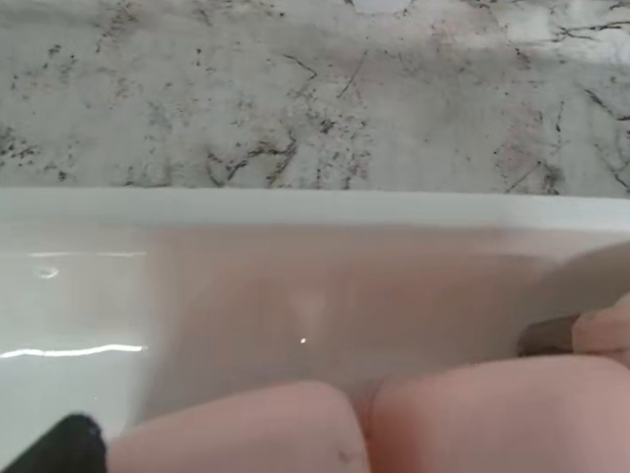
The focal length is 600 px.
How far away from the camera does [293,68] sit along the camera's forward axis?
0.22 m

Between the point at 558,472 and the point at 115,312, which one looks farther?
the point at 115,312

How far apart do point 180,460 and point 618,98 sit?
0.715 ft

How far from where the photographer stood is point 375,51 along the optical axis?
0.741 ft

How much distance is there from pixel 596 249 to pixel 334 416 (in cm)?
8.5

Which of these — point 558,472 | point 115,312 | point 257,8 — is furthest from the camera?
point 257,8

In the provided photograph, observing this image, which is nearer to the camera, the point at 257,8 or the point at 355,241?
the point at 355,241

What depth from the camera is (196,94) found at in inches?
8.39

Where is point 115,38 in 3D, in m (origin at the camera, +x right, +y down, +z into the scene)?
(-0.069, -0.066, 0.212)

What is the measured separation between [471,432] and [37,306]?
0.367ft

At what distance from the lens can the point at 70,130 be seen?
20.5cm

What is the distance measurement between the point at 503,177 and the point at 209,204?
13.4cm

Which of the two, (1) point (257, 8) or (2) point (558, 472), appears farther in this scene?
(1) point (257, 8)

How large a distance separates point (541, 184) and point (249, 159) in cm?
11.2

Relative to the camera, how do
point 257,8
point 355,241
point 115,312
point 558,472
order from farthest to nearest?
point 257,8 → point 115,312 → point 355,241 → point 558,472

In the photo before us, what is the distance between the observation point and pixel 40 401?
0.19 m

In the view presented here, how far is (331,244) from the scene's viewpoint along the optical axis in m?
0.15

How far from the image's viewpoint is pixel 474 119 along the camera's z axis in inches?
8.95

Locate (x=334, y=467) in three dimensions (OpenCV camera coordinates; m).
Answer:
(0.004, 0.036, 0.114)

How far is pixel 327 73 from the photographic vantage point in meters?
0.22

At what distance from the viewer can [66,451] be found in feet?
0.33

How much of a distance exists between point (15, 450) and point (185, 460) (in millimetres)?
96

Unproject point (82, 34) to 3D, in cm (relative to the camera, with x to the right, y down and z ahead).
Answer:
(-7.9, -6.6, 21.0)
